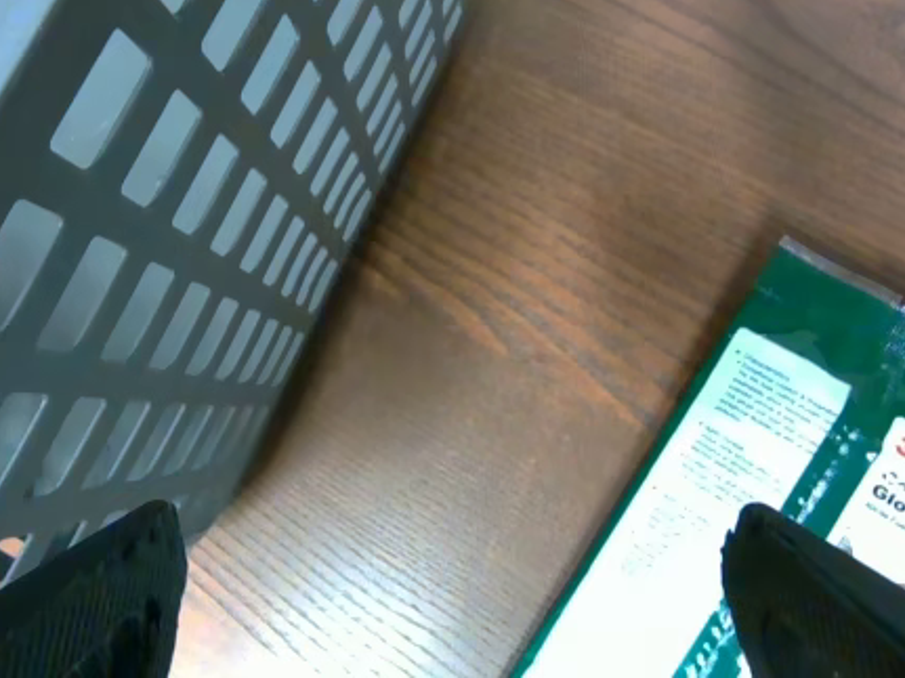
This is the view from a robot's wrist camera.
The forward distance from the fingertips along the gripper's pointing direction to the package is 15.9 centimetres.
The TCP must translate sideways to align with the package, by 17.0 centimetres to the right.
